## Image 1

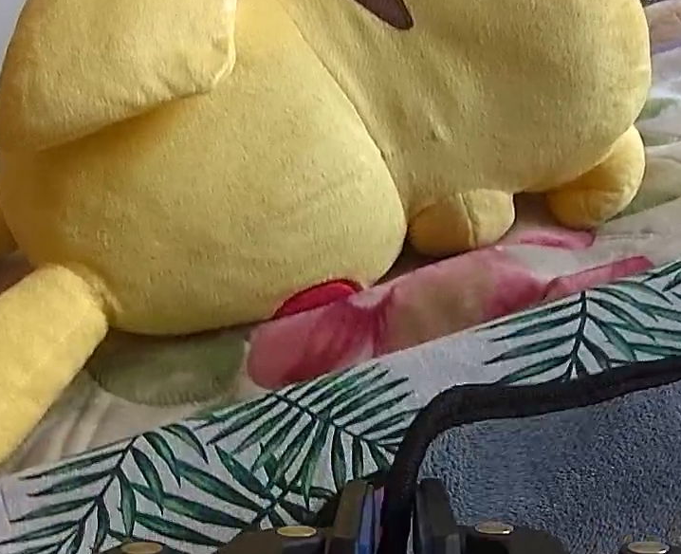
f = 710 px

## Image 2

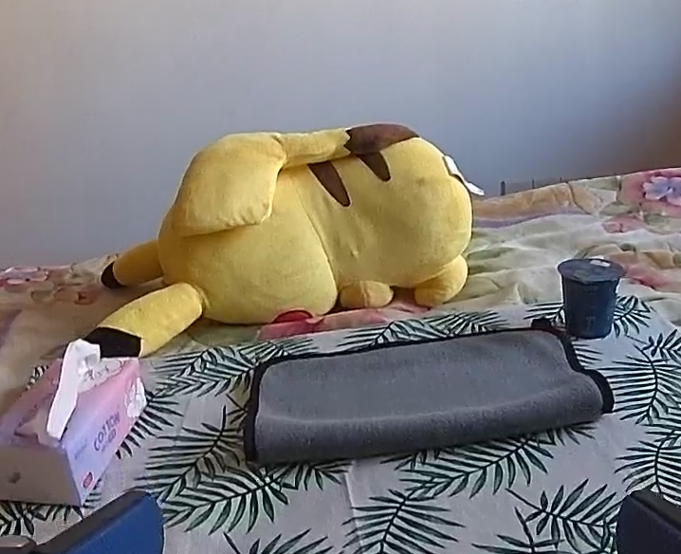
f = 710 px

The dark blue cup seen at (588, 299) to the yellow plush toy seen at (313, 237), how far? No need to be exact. 321mm.
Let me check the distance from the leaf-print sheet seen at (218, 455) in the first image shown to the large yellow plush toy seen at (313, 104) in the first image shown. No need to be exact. 169mm.
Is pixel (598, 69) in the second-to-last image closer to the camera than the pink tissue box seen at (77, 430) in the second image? Yes.
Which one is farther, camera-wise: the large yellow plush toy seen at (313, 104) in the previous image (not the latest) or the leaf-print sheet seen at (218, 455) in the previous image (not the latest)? The large yellow plush toy.
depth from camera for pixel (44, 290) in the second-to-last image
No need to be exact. 304mm.
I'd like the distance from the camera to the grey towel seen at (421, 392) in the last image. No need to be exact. 575mm.
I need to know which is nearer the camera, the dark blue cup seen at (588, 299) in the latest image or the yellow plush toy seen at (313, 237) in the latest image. The dark blue cup.
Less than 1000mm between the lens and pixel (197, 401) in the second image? Yes.
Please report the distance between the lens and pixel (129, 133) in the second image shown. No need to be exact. 1747mm.
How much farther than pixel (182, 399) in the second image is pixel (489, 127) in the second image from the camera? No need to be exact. 1181mm.
